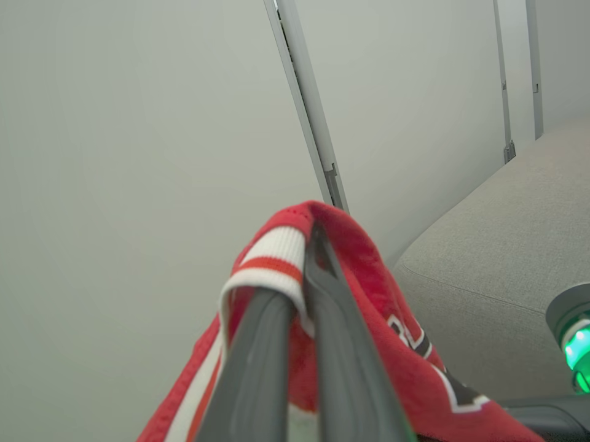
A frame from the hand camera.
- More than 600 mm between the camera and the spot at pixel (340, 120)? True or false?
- true
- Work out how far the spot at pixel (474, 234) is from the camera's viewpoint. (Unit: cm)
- roughly 53.6 cm
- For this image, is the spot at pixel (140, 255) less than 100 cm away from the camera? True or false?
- true
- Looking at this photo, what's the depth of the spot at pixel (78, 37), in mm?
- roughly 442 mm
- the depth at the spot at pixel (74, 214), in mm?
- roughly 472 mm
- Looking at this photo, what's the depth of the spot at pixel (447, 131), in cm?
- roughly 106.2 cm
